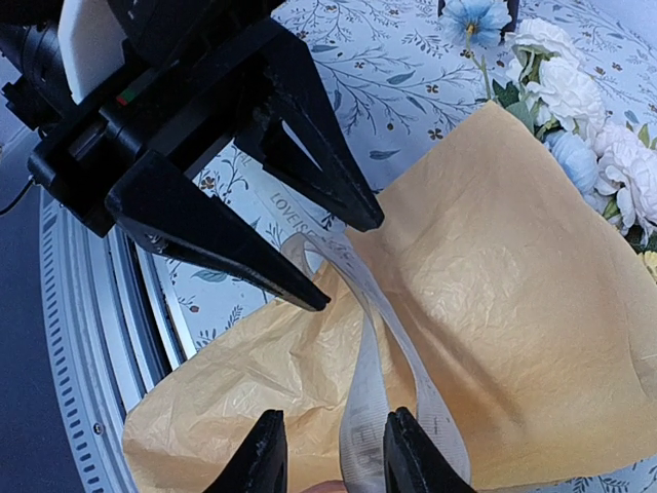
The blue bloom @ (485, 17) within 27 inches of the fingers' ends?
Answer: Yes.
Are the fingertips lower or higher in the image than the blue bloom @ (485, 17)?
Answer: Lower.
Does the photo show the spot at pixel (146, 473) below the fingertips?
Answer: Yes.
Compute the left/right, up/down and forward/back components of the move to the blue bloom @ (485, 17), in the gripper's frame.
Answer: Right: 5.2 inches / up: 6.4 inches / forward: 9.1 inches.
